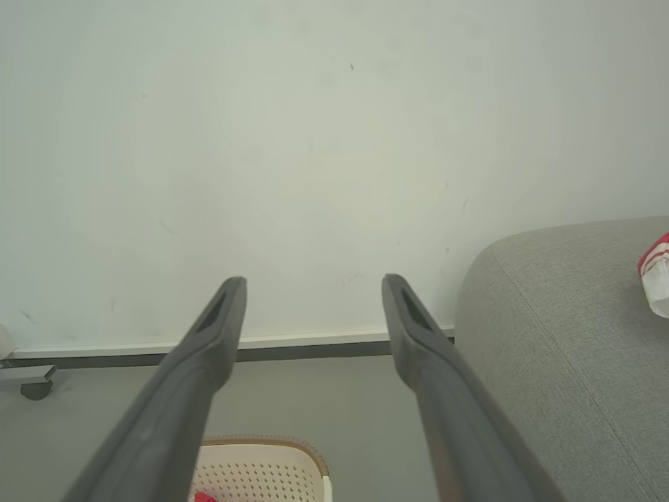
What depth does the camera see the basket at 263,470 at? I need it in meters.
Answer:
0.476 meters
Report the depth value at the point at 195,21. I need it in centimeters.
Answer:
53.6 centimeters
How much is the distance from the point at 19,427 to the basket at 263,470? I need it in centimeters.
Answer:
65.6 centimeters
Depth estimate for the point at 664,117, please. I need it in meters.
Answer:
0.535 meters
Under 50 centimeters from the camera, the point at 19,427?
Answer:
Nope
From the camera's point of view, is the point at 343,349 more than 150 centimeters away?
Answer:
Nope
